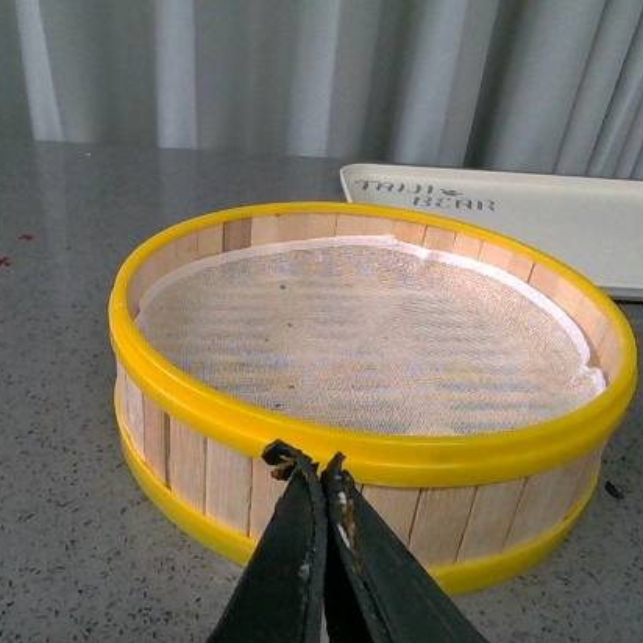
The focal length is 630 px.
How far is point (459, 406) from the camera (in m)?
0.264
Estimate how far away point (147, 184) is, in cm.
60.7
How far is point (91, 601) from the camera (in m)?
0.208
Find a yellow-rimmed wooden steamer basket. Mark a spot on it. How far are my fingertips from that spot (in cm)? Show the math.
Where the fingertips would meet: pixel (306, 490), depth ≈ 10.2 cm
Yellow-rimmed wooden steamer basket: pixel (483, 501), depth ≈ 19.4 cm
Forward = object depth - fingertip depth = 19.4 - 10.2 = 9.2 cm
Right of the fingertips ≈ 6.3 cm
Down from the fingertips ≈ 2.3 cm
Straight-line distance = √(forward² + right² + down²) = √(9.2² + 6.3² + 2.3²) = 11.4 cm
